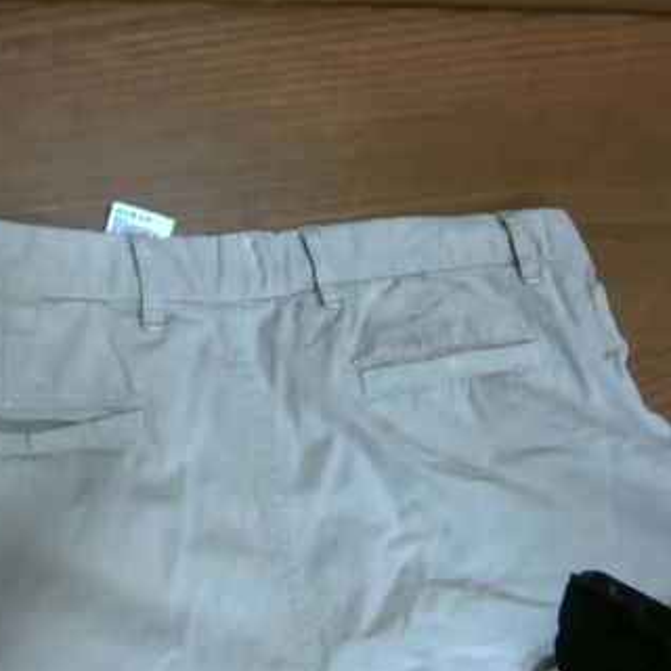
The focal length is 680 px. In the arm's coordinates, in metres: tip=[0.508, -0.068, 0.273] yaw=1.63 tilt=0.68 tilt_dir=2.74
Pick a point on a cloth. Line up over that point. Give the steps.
Cloth: pixel (244, 466)
Where the gripper would land: (56, 487)
Offset right in the picture ~ 0.103 m
Offset up in the picture ~ 0.011 m
Picture right, in the arm's axes = (cos(yaw), sin(yaw)) = (cos(1.63), sin(1.63)) = (-0.059, 0.998)
Picture up, in the arm's axes = (-sin(yaw), cos(yaw)) = (-0.998, -0.059)
Move = offset right * picture right + offset up * picture up = 0.103 * (-0.059, 0.998) + 0.011 * (-0.998, -0.059) = (-0.017, 0.102) m
Target = tip + move = (0.508, -0.068) + (-0.017, 0.102) = (0.491, 0.034) m
Distance to move = sqrt((-0.017)**2 + 0.102**2) = 0.103 m
Lined up to begin with (within 0.02 m)? 0.103 >= 0.02, so no
